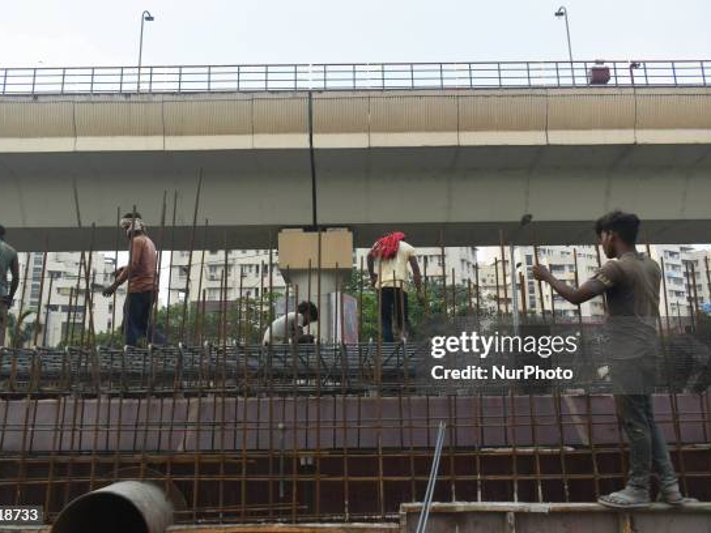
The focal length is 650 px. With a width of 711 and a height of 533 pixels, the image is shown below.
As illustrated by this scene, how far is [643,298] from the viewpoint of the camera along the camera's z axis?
492 centimetres

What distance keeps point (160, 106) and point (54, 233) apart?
12.7 feet

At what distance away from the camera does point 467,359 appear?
18.5 ft

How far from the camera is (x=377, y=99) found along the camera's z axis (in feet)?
44.0

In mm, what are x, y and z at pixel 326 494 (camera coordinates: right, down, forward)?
(-266, 2062, 5867)

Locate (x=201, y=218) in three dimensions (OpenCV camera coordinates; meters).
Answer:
(-3.38, -1.05, 14.21)

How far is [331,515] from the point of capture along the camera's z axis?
575 centimetres

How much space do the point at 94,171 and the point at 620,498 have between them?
12.6m

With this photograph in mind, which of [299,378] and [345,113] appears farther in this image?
[345,113]

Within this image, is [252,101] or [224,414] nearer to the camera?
[224,414]

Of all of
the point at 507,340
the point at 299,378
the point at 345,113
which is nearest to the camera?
the point at 507,340

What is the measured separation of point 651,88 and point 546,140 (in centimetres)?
256

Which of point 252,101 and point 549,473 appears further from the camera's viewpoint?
point 252,101

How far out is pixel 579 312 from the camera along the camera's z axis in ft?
18.4

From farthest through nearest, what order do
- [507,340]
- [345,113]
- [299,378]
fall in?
[345,113] > [299,378] > [507,340]

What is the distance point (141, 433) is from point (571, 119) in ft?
35.1

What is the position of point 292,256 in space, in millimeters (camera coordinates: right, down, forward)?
(-1380, -213, 14110)

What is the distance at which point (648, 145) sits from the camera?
13298 millimetres

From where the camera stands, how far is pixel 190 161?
45.2ft

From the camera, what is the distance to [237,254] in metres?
68.7

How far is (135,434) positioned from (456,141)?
933 centimetres

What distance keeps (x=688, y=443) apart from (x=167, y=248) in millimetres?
11551

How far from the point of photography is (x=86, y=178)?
1422cm
